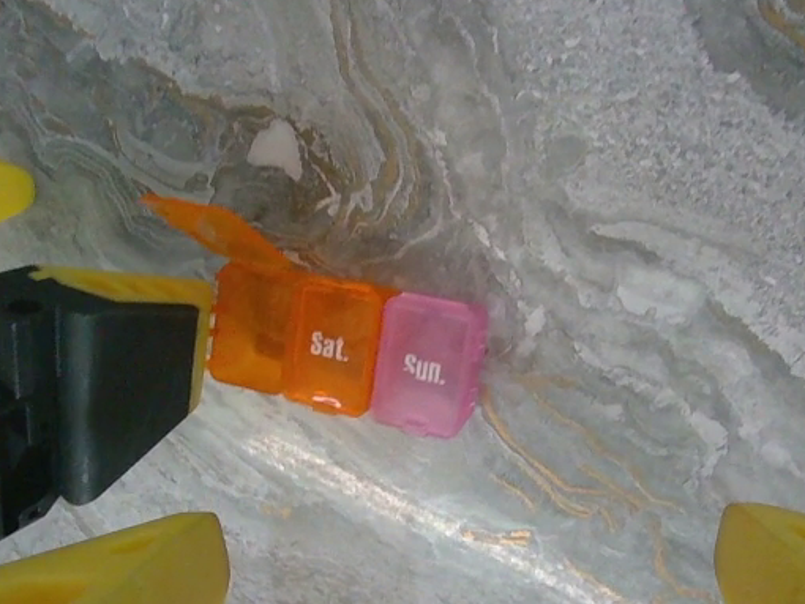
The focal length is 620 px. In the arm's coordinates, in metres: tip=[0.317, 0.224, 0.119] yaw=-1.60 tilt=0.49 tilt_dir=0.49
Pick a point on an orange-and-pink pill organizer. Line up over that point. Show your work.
Orange-and-pink pill organizer: pixel (351, 341)
Where the gripper would land: (554, 409)
Error right in the image ≈ -0.054 m
Error up in the image ≈ 0.023 m
Image right, in the arm's axes = (cos(yaw), sin(yaw)) = (cos(-1.60), sin(-1.60)) = (-0.029, -1.000)
Image up, in the arm's axes = (-sin(yaw), cos(yaw)) = (1.000, -0.029)
Move = error right × image right + error up × image up = -0.054 × (-0.029, -1.000) + 0.023 × (1.000, -0.029) = (0.025, 0.053) m
Target = tip + move = (0.317, 0.224) + (0.025, 0.053) = (0.342, 0.277) m
Distance to move = √(0.025² + 0.053²) = 0.059 m
Lined up already (within 0.02 m)? 0.059 ≥ 0.02, so no
